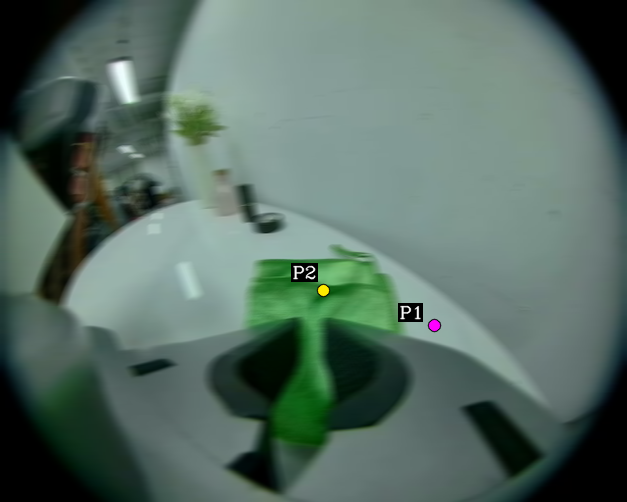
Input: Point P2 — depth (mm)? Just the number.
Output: 125
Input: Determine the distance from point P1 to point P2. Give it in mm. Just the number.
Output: 115
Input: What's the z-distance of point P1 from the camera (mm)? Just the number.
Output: 109
